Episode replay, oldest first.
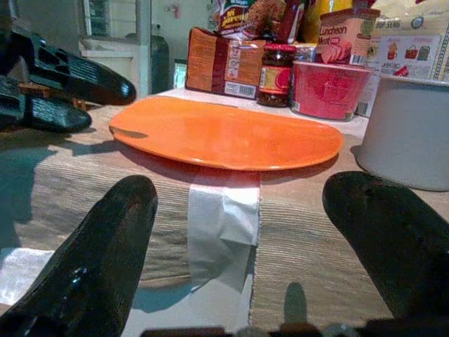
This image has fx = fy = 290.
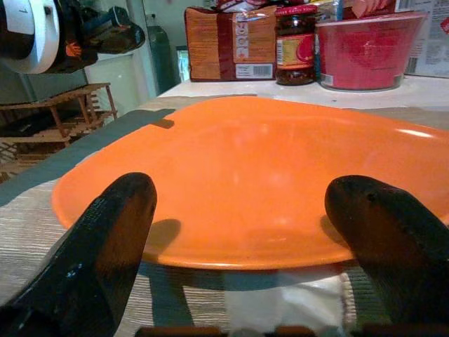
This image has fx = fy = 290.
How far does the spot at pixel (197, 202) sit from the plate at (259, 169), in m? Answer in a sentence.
It comes to 0.052 m.
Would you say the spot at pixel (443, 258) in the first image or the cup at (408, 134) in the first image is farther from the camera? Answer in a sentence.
The cup at (408, 134) in the first image, it's more distant.
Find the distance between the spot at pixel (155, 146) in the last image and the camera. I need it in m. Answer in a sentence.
It's about 0.223 m away.
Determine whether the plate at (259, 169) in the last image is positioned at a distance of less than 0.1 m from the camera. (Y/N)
N
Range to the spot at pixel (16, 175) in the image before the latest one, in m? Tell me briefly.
Looks like 0.213 m.
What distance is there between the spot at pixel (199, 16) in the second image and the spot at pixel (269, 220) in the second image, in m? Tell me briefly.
Around 0.462 m, point to point.
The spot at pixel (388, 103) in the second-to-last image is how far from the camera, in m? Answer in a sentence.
The depth is 0.226 m.
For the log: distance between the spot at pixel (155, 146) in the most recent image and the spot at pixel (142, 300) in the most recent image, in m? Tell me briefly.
Straight line: 0.128 m.
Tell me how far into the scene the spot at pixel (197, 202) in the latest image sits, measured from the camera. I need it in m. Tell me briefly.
Around 0.150 m.
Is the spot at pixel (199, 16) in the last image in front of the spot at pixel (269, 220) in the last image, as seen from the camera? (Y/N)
N
